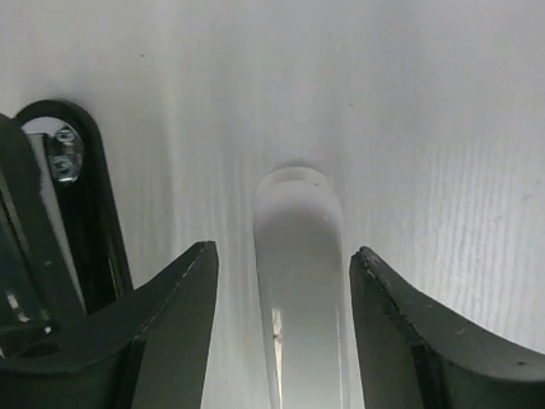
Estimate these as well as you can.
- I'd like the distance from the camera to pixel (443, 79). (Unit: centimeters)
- About 18 centimeters.
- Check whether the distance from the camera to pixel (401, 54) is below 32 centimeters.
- Yes.
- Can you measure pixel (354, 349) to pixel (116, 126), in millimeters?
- About 128 millimeters.
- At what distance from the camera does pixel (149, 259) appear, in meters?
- About 0.20 meters.
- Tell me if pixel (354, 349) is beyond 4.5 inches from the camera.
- Yes.
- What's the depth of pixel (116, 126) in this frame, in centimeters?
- About 19 centimeters.
